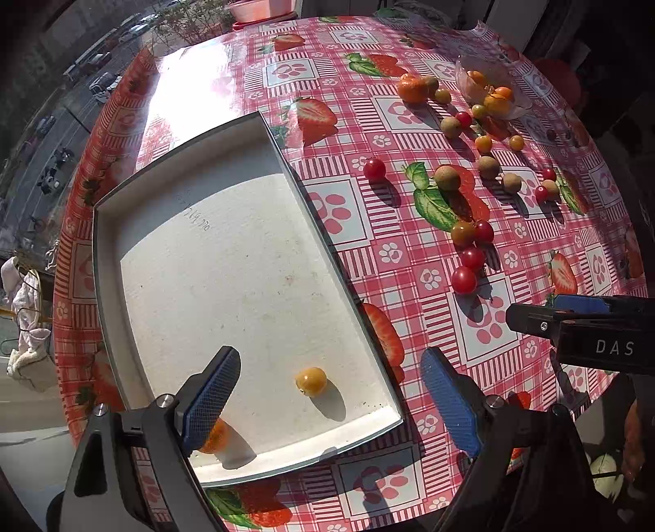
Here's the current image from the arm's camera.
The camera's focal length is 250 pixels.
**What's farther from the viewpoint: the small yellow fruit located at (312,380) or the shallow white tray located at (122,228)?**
shallow white tray

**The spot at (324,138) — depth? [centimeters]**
23.2

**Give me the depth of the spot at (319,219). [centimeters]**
21.2

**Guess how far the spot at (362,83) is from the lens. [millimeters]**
255

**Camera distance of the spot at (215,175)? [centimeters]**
21.7

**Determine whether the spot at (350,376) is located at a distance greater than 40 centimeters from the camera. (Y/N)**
N

